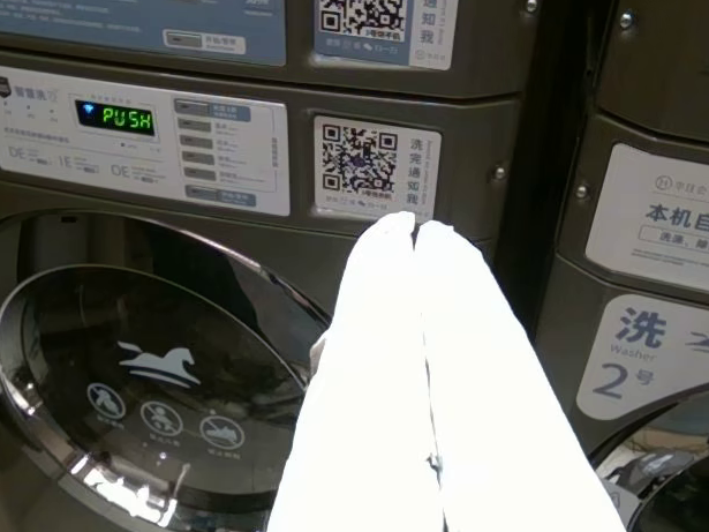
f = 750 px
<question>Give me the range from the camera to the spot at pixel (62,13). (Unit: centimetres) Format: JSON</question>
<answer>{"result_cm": 58.0}</answer>
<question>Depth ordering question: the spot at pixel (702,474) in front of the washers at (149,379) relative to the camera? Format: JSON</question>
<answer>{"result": true}</answer>
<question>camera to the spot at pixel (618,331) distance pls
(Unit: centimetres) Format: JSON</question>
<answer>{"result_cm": 63.8}</answer>
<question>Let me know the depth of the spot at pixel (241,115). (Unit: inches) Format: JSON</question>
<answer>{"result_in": 23.8}</answer>
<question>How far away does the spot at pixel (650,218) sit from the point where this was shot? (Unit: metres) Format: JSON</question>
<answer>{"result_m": 0.569}</answer>
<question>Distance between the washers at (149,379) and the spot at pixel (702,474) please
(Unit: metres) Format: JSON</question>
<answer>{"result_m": 0.592}</answer>
